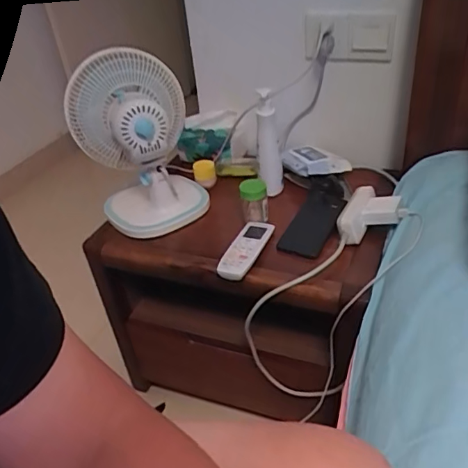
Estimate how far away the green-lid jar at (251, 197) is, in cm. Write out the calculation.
Edges: (251, 178), (255, 222)
True span across the view ≈ 8.0 cm
Span in pixels = √((255 − 251)² + (222 − 178)²) = 44 px
Focal length ≈ 480 px
Depth = focal length × true span / span in pixels = 480 × 8.0 / 44 = 87.3 cm
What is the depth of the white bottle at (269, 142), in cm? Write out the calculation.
Edges: (263, 88), (272, 197)
True span across the view ≈ 21.2 cm
Span in pixels = √((272 − 263)² + (197 − 88)²) = 109 px
Depth = focal length × true span / span in pixels = 480 × 21.2 / 109 = 93.4 cm
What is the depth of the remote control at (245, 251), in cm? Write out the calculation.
Edges: (263, 222), (224, 279)
True span across the view ≈ 11.5 cm
Span in pixels = √((263 − 224)² + (279 − 222)²) = 69 px
Depth = focal length × true span / span in pixels = 480 × 11.5 / 69 = 80.0 cm
